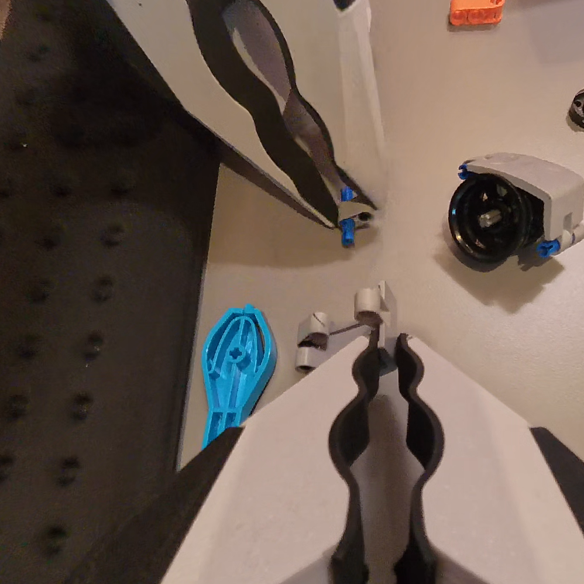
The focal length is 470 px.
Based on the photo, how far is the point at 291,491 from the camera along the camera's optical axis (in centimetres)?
7.6

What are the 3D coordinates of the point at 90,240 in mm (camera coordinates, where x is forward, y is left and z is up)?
(202, 71, 15)

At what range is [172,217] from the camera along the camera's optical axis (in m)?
0.204

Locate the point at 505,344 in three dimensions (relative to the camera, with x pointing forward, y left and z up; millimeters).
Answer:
(164, -81, -20)

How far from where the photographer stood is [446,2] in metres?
0.237

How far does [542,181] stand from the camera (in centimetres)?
14.8

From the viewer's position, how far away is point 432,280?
182mm

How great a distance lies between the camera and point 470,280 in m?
0.178

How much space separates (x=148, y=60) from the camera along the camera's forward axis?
179 mm

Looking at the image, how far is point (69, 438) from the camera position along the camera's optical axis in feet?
0.557

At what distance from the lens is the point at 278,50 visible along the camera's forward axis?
218 millimetres

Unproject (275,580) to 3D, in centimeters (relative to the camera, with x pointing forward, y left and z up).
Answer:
(6.1, 0.2, -4.1)
